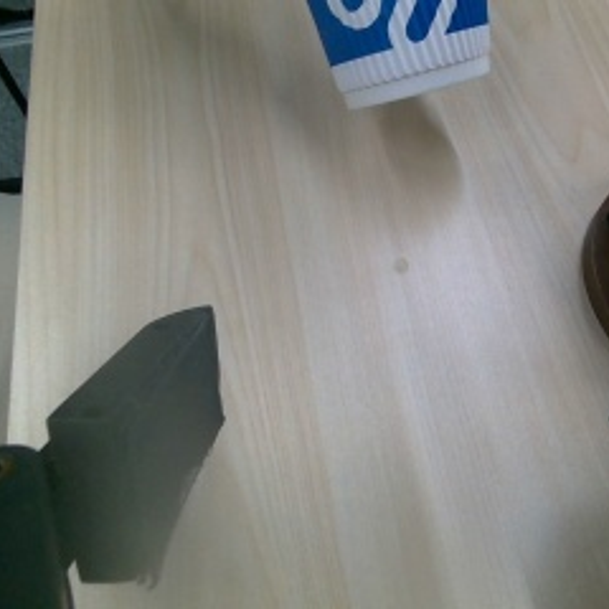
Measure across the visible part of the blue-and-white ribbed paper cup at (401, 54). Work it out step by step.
Actual span ≈ 5.7 cm
Edges: (326, 54), (488, 54)
Span in the image = 488 - 326 = 162 px
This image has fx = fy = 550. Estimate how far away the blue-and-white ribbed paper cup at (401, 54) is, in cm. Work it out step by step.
Depth = focal length · actual span / span in the image = 550 · 5.7 / 162 = 19.4 cm
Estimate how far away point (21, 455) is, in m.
0.063
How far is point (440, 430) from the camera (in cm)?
19.4
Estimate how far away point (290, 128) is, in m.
0.250
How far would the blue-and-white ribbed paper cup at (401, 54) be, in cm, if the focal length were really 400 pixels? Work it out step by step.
Depth = focal length · actual span / span in the image = 400 · 5.7 / 162 = 14.1 cm
